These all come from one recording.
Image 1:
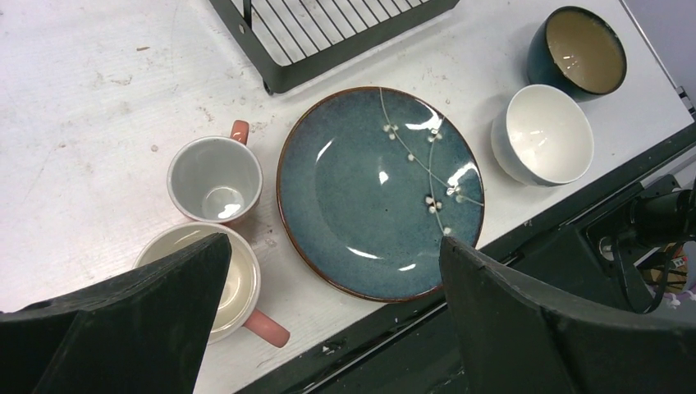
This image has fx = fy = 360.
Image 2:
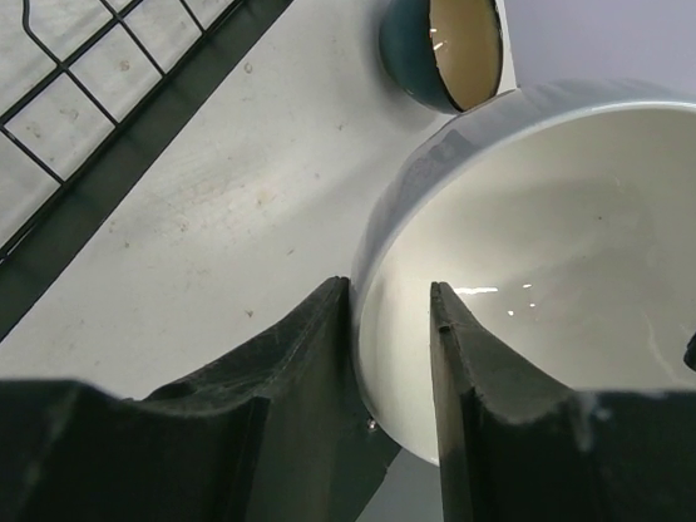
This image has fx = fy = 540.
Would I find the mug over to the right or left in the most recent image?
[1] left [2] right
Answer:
2
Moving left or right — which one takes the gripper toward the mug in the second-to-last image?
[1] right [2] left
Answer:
2
